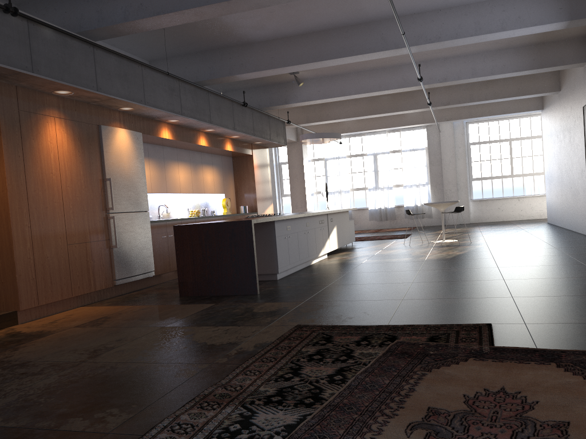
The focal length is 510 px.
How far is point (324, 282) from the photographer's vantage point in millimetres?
7051

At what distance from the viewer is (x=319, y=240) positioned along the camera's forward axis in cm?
978

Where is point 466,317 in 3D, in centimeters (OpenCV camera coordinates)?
(132, 76, 440)

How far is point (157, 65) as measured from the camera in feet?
30.5

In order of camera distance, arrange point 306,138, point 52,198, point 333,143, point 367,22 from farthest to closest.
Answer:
point 333,143 > point 306,138 > point 367,22 > point 52,198

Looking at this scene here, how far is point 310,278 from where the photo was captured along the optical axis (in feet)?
24.8

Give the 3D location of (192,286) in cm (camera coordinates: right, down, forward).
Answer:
(-163, 74, 676)

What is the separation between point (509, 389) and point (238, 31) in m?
7.18

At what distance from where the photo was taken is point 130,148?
25.1 feet

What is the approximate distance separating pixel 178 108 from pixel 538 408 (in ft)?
23.8

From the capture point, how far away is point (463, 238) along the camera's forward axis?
12.5 meters

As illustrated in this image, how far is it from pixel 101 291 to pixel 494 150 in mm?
15605

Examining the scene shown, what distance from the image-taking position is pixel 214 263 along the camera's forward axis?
21.8 feet

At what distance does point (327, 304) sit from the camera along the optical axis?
5.45 metres

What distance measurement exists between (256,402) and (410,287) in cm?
371

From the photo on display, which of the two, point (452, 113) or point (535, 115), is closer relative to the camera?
point (452, 113)

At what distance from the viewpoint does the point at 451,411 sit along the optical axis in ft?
8.01

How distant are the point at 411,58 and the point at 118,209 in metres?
5.02

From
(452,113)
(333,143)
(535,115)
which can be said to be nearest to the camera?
(452,113)

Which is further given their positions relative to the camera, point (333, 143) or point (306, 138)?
point (333, 143)

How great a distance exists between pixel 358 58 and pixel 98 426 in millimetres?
7213

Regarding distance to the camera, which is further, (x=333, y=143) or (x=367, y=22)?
(x=333, y=143)

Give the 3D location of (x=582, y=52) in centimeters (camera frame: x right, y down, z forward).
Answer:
(525, -348, 992)
